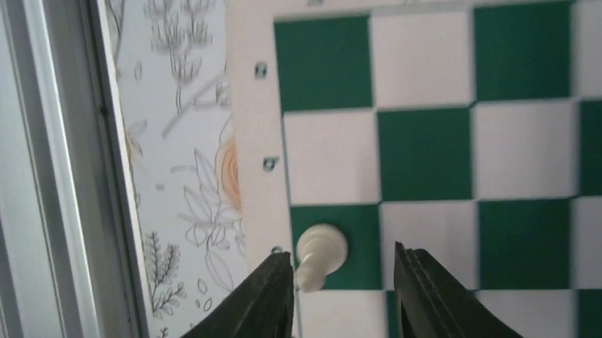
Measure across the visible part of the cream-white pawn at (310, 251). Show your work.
Physical size: about 1.9 cm
Opposite edges: (298, 240), (332, 271)
Size in pixels = sqrt((332 - 298)^2 + (271 - 240)^2) = 46 px
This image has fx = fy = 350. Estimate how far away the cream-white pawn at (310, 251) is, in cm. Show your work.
Distance from the camera = focal length * physical size / size in pixels = 350 * 1.9 / 46 = 14.5 cm
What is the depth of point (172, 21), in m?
0.141
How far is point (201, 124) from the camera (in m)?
0.144
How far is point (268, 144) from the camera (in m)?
0.141
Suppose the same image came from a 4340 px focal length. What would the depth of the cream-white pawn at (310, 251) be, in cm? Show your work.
Distance from the camera = focal length * physical size / size in pixels = 4340 * 1.9 / 46 = 179.3 cm
